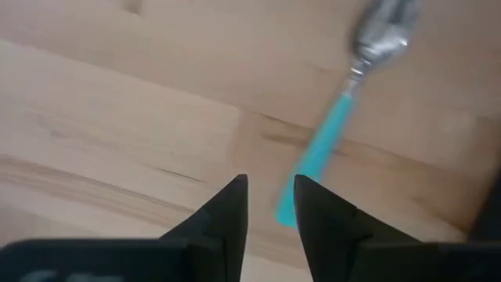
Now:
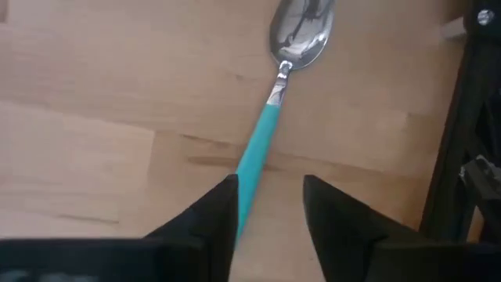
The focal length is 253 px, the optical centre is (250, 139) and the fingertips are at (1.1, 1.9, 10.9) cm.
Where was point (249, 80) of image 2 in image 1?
[329, 73]
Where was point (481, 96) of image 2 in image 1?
out of view
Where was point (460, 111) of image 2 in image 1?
out of view
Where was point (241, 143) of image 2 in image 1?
[313, 127]
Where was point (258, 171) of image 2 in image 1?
[323, 157]
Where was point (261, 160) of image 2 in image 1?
[327, 148]
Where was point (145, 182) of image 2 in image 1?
[228, 151]
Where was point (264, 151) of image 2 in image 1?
[330, 140]
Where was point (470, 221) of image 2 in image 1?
out of view
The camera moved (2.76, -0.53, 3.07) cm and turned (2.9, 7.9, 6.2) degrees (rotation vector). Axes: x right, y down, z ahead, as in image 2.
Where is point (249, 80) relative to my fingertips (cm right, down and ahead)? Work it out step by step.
Match in image 1: (329, 73)
Lens distortion: small
Without the rotation = (329, 73) rotated by (-2.9, -7.9, -6.2) degrees = (285, 82)
Shift in x = 285 - 249 = 36 px
Pixels from centre = 285 - 250 = 35 px
Depth = (focal length * move right - pixels from centre * move ahead) / shift = (253 * 2.76 - 35 * 3.07) / 36 = (698.28 - 107.45) / 36 = 590.83 / 36 = 16.4 cm
Right of the camera = (x - centre x) * depth / focal length = (249 - 250) * 16.4 / 253 = -0.1 cm
Down from the camera = (y - centre y) * depth / focal length = (80 - 139) * 16.4 / 253 = -3.8 cm
Offset = (right, down, depth) - fingertips = (-0.1, -3.8, 16.4) - (1.1, 1.9, 10.9) = (-1.2, -5.7, 5.5) cm
Between the fingers? no
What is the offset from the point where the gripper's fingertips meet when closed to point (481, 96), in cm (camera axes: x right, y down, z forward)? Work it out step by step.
Match in image 1: out of view, so can't triangulate
Depth by eye: about 16.4 cm
Right of the camera: about 15.3 cm
Down from the camera: about -2.8 cm
Offset = (right, down, depth) - fingertips = (15.3, -2.8, 16.4) - (1.1, 1.9, 10.9) = (14.2, -4.7, 5.5) cm
Between the fingers? no
